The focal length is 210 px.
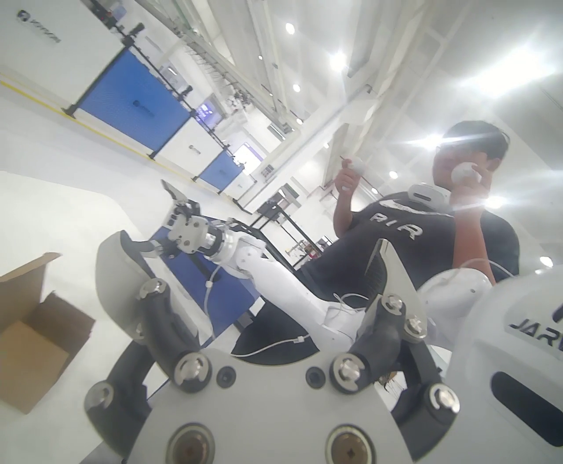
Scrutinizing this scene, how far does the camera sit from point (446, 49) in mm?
3605

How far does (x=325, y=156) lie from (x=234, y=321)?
7558 millimetres

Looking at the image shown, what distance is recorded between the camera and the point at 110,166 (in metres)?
2.401

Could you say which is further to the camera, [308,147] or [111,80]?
[308,147]

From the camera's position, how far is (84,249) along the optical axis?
47.8 centimetres

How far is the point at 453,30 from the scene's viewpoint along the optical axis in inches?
127.36

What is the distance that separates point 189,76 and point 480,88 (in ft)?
22.088

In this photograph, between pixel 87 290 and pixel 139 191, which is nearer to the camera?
pixel 87 290

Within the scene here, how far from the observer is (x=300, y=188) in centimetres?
739.9

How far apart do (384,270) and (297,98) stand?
7520mm

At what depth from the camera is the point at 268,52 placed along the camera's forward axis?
4.806m

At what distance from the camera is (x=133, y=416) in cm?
6.1

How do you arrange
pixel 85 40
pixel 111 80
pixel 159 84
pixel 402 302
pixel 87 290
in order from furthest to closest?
1. pixel 159 84
2. pixel 111 80
3. pixel 85 40
4. pixel 87 290
5. pixel 402 302

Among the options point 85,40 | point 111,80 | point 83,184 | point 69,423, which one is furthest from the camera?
point 111,80

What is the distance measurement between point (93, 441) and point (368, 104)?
22.763ft

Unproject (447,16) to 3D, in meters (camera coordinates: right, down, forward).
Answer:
(3.009, -3.744, 3.145)

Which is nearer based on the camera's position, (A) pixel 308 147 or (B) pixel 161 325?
(B) pixel 161 325

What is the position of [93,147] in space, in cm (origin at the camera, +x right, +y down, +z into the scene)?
(-212.3, -99.2, 235.7)

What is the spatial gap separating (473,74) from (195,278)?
5.972 m

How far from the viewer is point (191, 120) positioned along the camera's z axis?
12.214ft

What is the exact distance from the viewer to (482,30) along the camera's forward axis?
294.5cm

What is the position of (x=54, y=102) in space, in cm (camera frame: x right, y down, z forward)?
(-256.9, -151.6, 221.3)

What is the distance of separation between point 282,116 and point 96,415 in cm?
718.7
